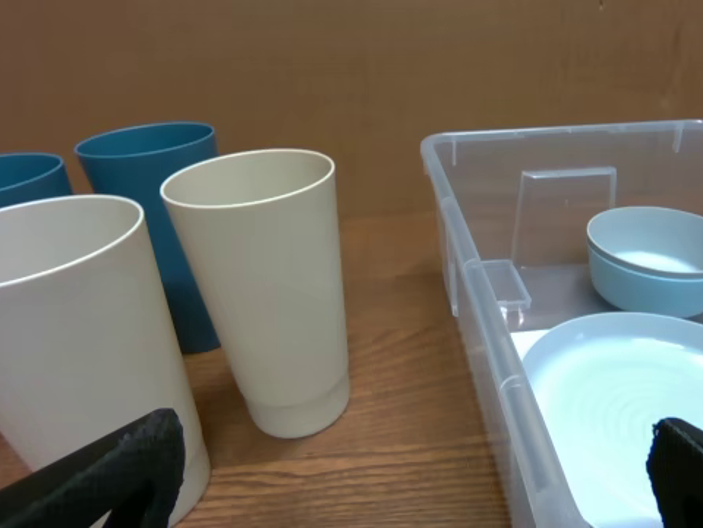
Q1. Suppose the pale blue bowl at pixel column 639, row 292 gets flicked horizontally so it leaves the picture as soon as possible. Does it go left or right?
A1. right

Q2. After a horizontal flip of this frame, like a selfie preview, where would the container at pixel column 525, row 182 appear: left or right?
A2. left

